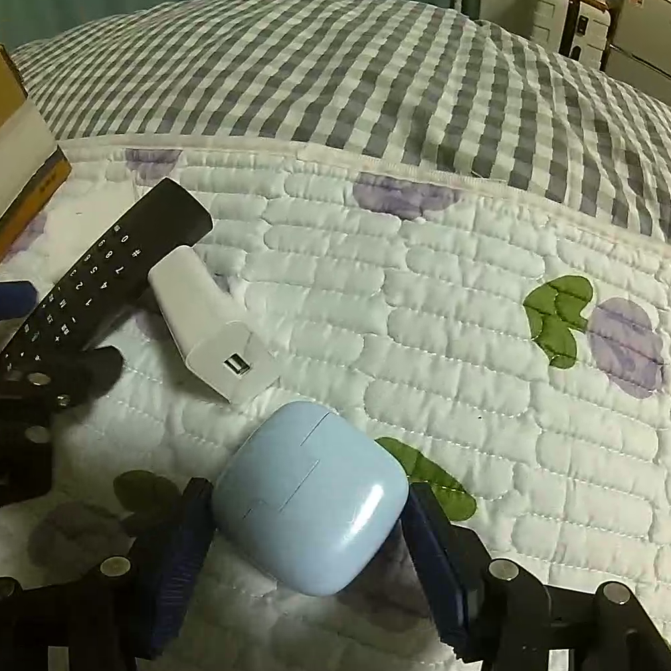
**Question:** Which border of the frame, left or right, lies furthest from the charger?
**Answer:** right

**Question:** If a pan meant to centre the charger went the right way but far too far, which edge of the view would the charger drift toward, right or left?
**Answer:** right

